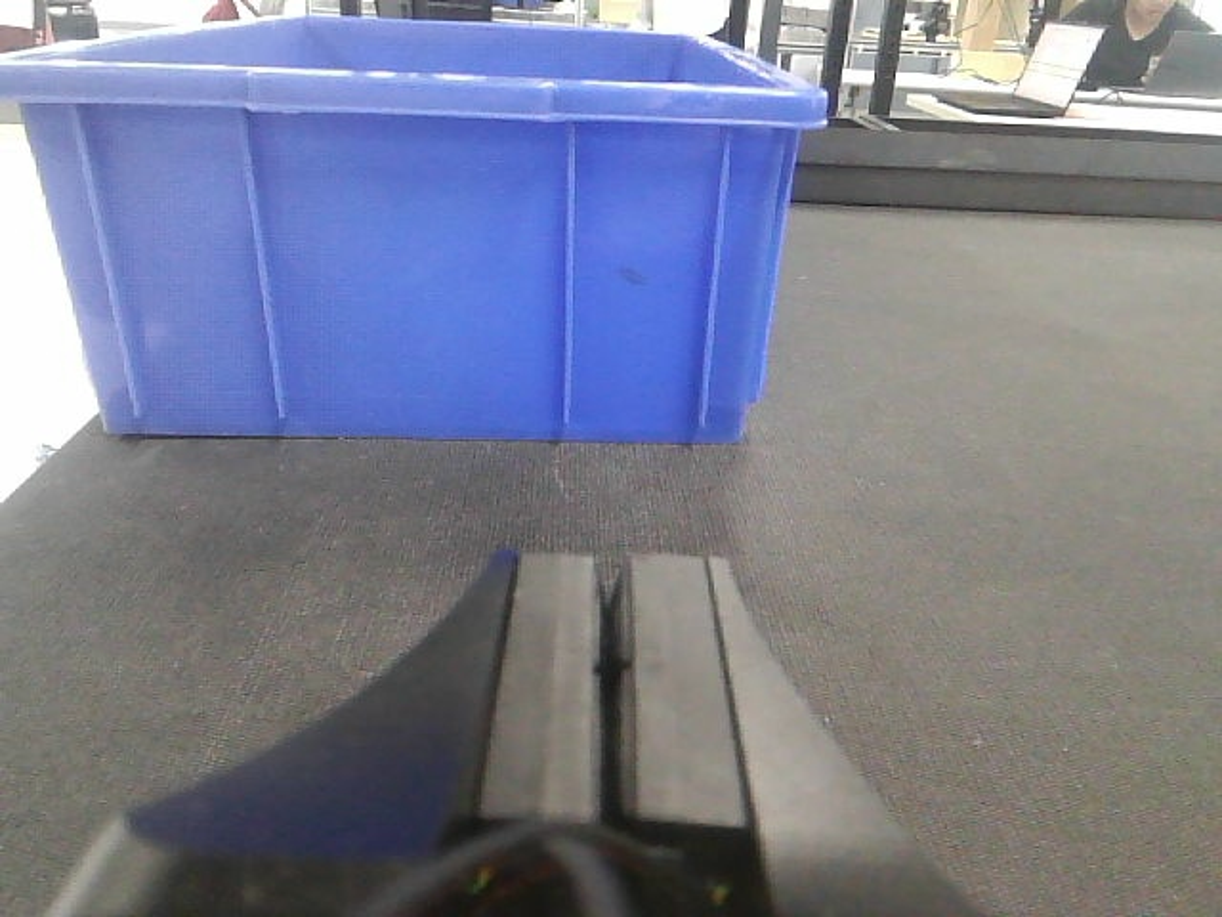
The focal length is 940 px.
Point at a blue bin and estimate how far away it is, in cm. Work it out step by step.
Pixel: (422, 251)
Opposite edges: (51, 222), (783, 233)
Size in the image = sqrt((783 - 51)^2 + (233 - 222)^2) = 732 px
Actual size: about 32.0 cm
Depth = focal length * actual size / size in the image = 940 * 32.0 / 732 = 41.1 cm
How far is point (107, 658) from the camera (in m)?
0.313
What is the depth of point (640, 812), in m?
0.077
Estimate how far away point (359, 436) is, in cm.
46.7
